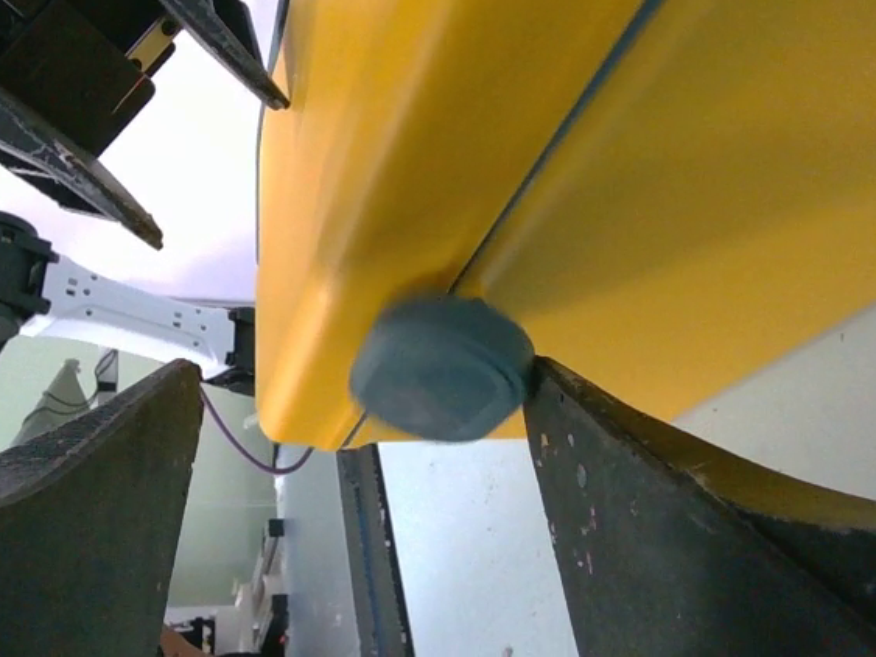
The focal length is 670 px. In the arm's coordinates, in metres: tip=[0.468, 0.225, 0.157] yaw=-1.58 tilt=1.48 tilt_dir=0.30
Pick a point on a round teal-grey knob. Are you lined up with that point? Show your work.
Round teal-grey knob: at (439, 369)
Where the gripper would land, going straight down: (840, 398)
Offset right in the picture ≈ 0.017 m (measured parallel to the ground, though from here the point appears left of the landing spot)
Offset up in the picture ≈ -0.005 m (measured parallel to the ground, though from here the point appears above the landing spot)
Picture right, in the arm's axes = (cos(yaw), sin(yaw)) = (cos(-1.58), sin(-1.58)) = (-0.009, -1.000)
Picture up, in the arm's axes = (-sin(yaw), cos(yaw)) = (1.000, -0.009)
Move = offset right × picture right + offset up × picture up = 0.017 × (-0.009, -1.000) + (-0.005) × (1.000, -0.009) = (-0.005, -0.017) m
Target = tip + move = (0.468, 0.225) + (-0.005, -0.017) = (0.463, 0.208) m
Length of the move = √((-0.005)² + (-0.017)²) = 0.018 m
Lined up (within 0.02 m)? 0.018 < 0.02, so yes
